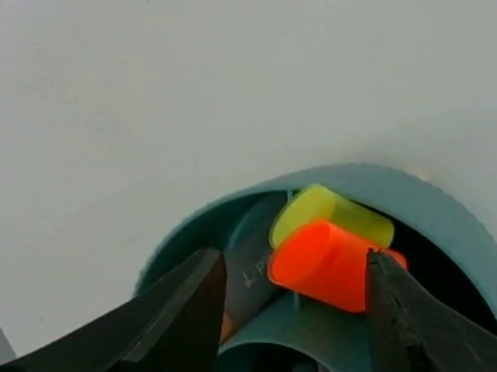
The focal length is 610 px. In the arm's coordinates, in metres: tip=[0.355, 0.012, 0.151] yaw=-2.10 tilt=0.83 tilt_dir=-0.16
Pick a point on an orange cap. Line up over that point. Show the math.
Orange cap: at (319, 263)
Where the gripper would land: (315, 248)
Error right in the image ~ 0.001 m
Error up in the image ~ -0.004 m
Image right, in the arm's axes = (cos(yaw), sin(yaw)) = (cos(-2.10), sin(-2.10)) = (-0.505, -0.863)
Image up, in the arm's axes = (-sin(yaw), cos(yaw)) = (0.863, -0.505)
Move = error right * image right + error up * image up = 0.001 * (-0.505, -0.863) + (-0.004) * (0.863, -0.505) = (-0.004, 0.001) m
Target = tip + move = (0.355, 0.012) + (-0.004, 0.001) = (0.351, 0.013) m
Distance to move = sqrt((-0.004)**2 + 0.001**2) = 0.004 m
Lined up to begin with (within 0.02 m)? 0.004 < 0.02, so yes
